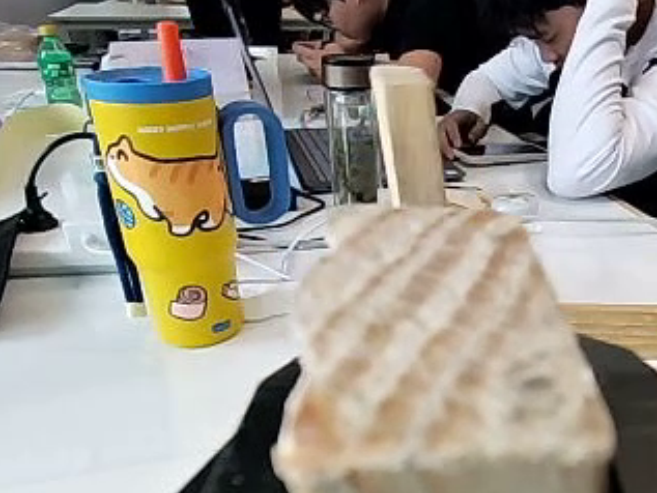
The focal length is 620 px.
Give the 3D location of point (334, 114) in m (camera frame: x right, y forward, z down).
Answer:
(0.011, 0.780, -0.155)

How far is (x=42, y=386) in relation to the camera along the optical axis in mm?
501

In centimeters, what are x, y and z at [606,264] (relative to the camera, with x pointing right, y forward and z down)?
(26.1, 55.9, 1.5)

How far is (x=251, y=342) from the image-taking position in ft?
1.690

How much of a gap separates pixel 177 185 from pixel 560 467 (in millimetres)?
462

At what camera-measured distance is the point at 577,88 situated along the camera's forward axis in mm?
769

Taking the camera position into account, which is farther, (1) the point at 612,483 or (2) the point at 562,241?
(2) the point at 562,241

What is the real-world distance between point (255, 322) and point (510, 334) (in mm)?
494

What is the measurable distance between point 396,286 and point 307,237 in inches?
24.33

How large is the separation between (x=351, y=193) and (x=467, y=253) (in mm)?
733

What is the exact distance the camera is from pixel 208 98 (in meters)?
0.488

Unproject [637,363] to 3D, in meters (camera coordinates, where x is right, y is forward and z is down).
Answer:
(0.037, 0.069, 0.014)

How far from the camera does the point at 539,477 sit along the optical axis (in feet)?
0.172

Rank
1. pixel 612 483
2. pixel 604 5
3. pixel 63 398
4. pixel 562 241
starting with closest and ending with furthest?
pixel 612 483 → pixel 63 398 → pixel 562 241 → pixel 604 5

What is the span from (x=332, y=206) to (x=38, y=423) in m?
0.416

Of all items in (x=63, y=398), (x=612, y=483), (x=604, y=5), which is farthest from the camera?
(x=604, y=5)

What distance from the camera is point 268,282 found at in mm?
599

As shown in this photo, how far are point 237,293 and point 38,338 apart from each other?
0.165 meters

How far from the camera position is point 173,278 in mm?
509

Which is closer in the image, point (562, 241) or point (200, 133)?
point (200, 133)

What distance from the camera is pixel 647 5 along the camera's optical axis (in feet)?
2.796

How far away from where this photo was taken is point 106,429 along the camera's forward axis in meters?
0.439
